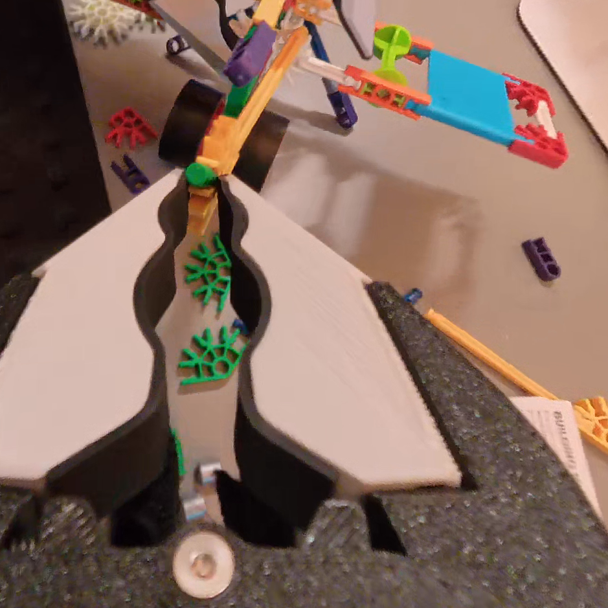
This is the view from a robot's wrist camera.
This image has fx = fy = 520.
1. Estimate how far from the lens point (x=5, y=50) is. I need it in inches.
Point (x=5, y=50) appears at a camera distance of 9.0 inches.
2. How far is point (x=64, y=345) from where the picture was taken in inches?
From where the picture was taken, point (x=64, y=345) is about 3.0 inches away.
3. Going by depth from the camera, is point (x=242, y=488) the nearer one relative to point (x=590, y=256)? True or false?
True
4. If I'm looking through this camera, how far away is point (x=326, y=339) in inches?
In camera coordinates, point (x=326, y=339) has a depth of 3.4 inches.
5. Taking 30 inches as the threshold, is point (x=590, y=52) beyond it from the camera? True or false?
False
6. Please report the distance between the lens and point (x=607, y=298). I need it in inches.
As far as I can tell, point (x=607, y=298) is 12.4 inches from the camera.
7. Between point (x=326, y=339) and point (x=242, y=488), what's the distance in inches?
Measured in 3D, the distance from point (x=326, y=339) to point (x=242, y=488) is 6.3 inches.
